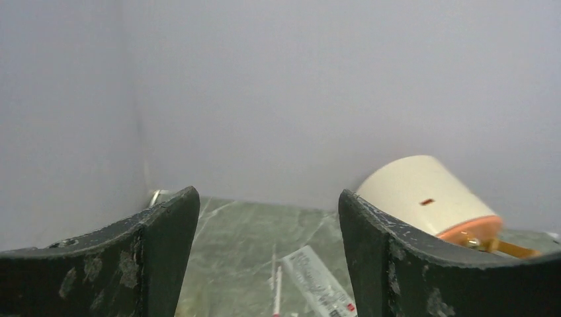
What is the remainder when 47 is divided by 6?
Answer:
The remainder is 5.
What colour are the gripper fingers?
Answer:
The gripper fingers are black.
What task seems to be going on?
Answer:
Picking up or sorting tabletop objects
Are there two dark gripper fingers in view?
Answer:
Yes, there are.
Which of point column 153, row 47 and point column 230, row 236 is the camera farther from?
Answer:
point column 230, row 236
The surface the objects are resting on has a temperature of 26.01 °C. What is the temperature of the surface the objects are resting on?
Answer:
26.01 °C
